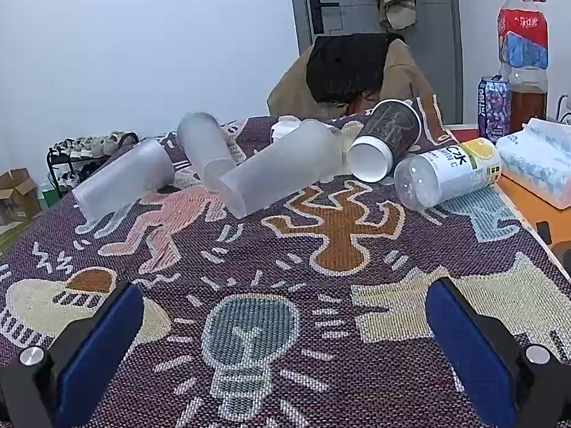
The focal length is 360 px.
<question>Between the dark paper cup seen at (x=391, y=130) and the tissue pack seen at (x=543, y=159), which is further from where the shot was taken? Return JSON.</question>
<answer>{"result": "dark paper cup"}</answer>
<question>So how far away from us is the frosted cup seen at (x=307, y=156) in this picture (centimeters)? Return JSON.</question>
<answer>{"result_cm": 45.9}</answer>
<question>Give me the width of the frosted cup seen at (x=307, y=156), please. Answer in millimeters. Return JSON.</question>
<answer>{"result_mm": 69}</answer>
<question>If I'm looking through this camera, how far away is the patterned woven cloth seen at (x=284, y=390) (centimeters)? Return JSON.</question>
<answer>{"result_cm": 21.2}</answer>
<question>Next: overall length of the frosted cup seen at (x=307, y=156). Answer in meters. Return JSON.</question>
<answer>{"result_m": 0.171}</answer>
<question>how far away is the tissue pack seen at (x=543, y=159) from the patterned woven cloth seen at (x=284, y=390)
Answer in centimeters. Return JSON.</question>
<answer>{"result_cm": 39.8}</answer>
